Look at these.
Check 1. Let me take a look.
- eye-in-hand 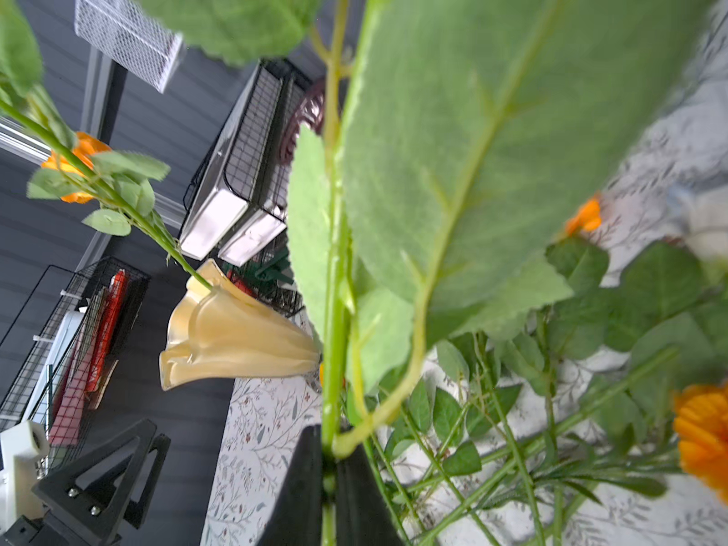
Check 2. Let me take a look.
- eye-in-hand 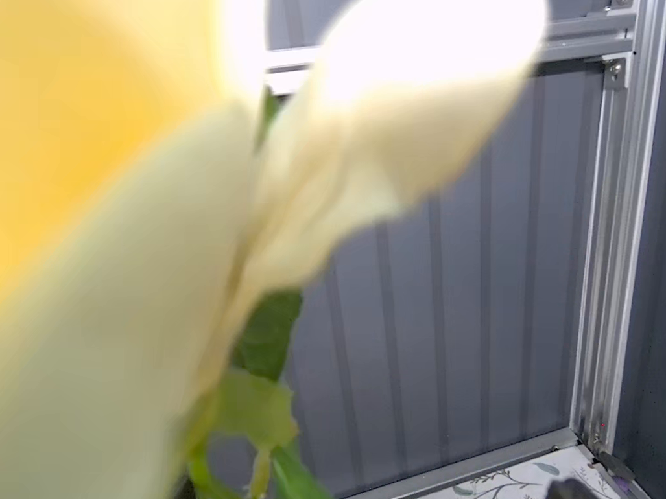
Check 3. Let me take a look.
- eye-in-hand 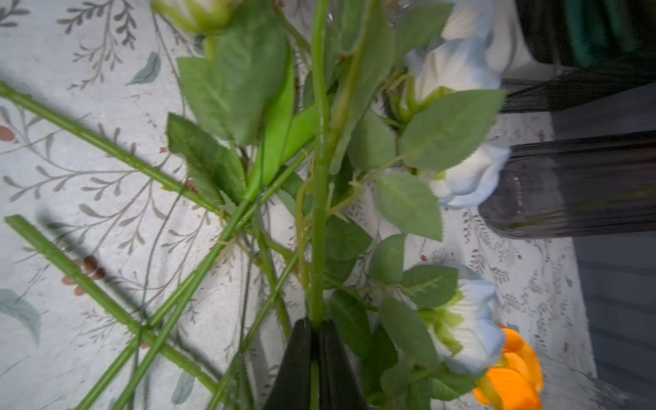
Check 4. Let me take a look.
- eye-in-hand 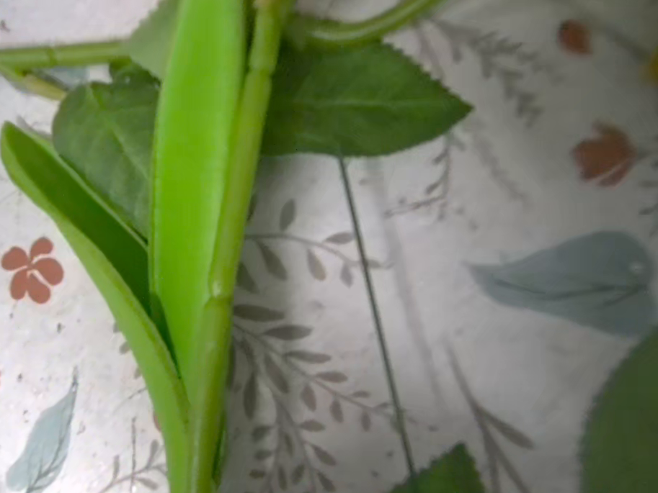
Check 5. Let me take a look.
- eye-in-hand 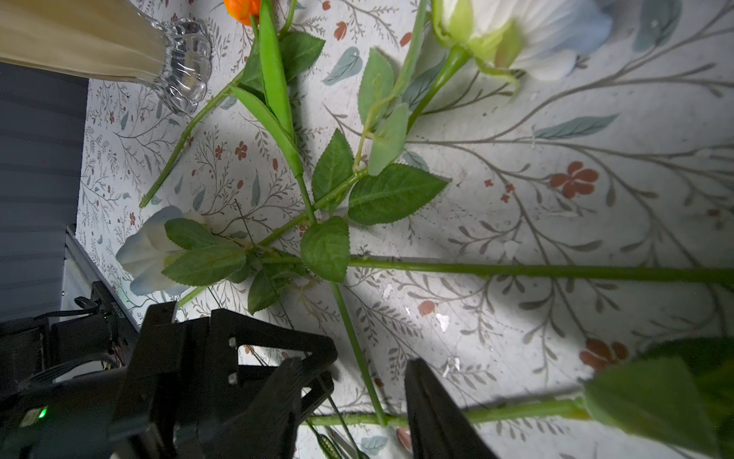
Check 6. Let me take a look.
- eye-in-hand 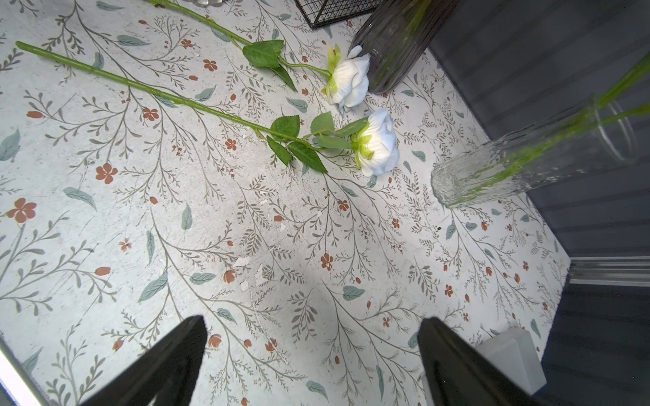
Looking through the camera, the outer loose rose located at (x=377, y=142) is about 30.0 cm away.
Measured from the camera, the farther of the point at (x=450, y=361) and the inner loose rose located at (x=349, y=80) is the inner loose rose located at (x=349, y=80).
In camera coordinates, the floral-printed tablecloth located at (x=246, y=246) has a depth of 25.7 cm.
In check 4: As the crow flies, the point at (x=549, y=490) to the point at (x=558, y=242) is 4.5 cm.
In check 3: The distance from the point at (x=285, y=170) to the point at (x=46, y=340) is 15.2 cm.
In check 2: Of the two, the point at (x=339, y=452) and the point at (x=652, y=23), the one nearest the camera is the point at (x=652, y=23).
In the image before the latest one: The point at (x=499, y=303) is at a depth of 13.3 cm.
